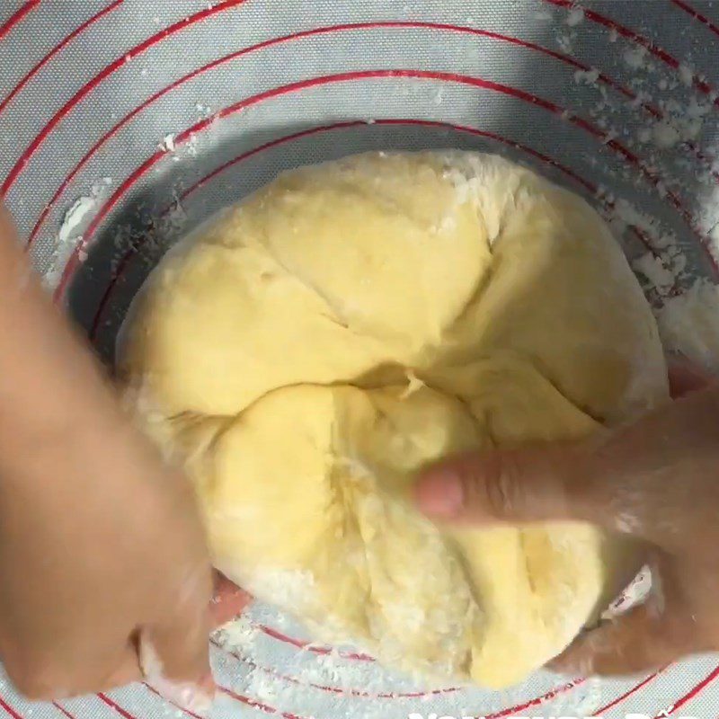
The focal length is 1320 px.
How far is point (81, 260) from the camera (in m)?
0.445
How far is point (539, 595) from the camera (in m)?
0.377
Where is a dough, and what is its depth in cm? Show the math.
Pixel: (395, 390)
Edge pixels: (319, 165), (494, 687)
Size in pixels = sqrt((494 - 319)^2 + (687 - 165)^2) = 551 px
Physical size ≈ 16.0 cm
Distance from the camera = focal length * physical size / size in pixels = 1320 * 16.0 / 551 = 38.3 cm
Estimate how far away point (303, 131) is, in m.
0.453
